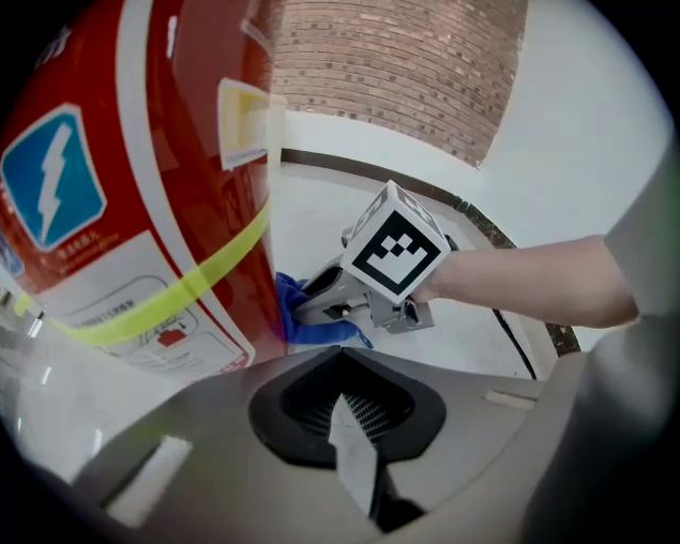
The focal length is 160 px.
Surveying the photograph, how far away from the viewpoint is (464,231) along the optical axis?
73.2 cm

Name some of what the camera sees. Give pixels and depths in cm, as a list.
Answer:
- cloth (314, 333): 21.2 cm

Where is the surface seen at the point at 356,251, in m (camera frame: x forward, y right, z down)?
(0.123, 0.012, -0.016)

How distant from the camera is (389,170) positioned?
0.942 metres

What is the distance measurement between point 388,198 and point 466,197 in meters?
1.343

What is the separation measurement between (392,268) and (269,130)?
0.933m

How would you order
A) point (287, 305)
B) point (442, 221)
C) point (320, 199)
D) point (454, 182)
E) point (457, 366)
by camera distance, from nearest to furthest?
point (287, 305) < point (457, 366) < point (320, 199) < point (442, 221) < point (454, 182)

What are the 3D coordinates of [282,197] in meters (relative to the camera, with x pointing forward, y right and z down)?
(0.547, -0.214, -0.277)

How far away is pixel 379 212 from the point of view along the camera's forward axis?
0.108 metres

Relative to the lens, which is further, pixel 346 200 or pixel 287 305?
pixel 346 200

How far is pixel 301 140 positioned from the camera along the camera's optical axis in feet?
2.842

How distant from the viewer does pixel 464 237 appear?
67.4 centimetres

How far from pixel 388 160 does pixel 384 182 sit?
0.496 feet

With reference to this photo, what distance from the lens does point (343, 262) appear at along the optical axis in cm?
12.8

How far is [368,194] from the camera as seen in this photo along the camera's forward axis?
0.748 meters

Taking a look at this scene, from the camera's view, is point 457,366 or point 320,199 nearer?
point 457,366

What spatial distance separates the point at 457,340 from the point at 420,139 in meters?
1.157

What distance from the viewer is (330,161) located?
0.939 meters
